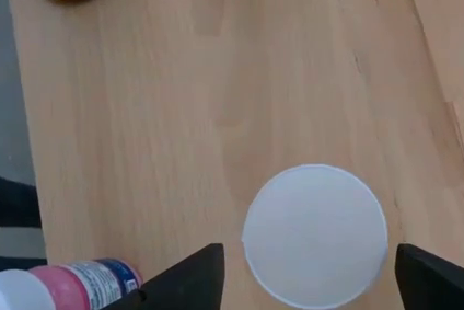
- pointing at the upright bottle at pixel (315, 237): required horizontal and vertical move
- 0.0 inches left, 0.3 inches up
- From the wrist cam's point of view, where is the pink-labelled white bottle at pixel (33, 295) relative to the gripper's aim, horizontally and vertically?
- 3.8 inches left, 0.7 inches down
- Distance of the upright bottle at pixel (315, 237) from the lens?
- Approx. 4.2 inches
